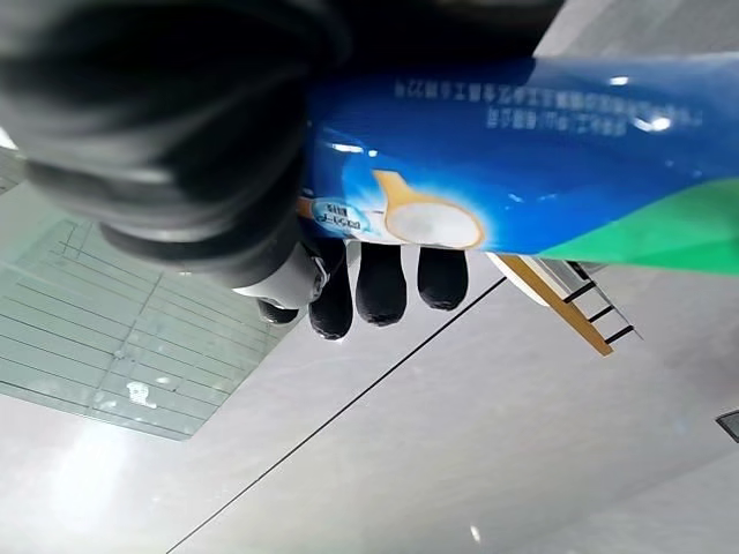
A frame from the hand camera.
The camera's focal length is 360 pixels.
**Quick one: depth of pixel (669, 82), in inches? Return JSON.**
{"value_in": 2.5}

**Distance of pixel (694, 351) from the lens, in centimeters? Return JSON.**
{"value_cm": 64.0}

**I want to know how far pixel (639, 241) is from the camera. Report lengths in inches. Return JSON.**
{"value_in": 2.9}

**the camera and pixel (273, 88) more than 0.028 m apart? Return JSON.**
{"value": true}

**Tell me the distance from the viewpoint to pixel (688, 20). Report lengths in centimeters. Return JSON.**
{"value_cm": 35.1}

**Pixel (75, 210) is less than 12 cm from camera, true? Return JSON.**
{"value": true}

